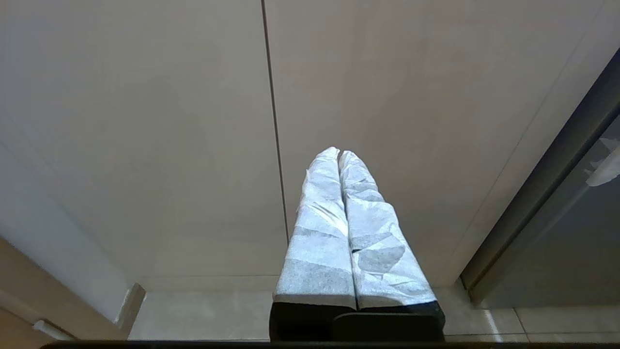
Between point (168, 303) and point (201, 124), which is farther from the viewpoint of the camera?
point (168, 303)

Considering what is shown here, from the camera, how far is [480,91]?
519mm

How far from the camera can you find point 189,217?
0.759 m

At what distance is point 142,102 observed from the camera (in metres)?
0.526

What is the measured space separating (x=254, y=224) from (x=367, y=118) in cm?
39.8

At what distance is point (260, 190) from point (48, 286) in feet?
1.851

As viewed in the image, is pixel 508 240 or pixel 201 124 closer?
pixel 201 124

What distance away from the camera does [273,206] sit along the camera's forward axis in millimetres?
732

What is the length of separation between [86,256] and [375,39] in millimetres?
901

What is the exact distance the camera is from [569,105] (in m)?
0.545

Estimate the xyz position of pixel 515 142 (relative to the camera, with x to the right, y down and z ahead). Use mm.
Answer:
(392, -65, 602)

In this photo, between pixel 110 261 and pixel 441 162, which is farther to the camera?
pixel 110 261

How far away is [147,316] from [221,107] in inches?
34.09

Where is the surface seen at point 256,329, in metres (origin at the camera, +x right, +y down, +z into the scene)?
(-0.172, 0.485, 0.987)

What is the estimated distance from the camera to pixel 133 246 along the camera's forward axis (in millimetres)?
854

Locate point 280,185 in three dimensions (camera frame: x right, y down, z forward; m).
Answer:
(-0.067, 0.020, 0.683)

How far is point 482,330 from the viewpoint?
93.2 cm

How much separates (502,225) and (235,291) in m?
0.833

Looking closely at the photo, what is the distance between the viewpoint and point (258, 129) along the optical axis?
573mm

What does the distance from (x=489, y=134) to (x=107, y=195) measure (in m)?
0.806

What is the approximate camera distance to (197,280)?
3.304 feet
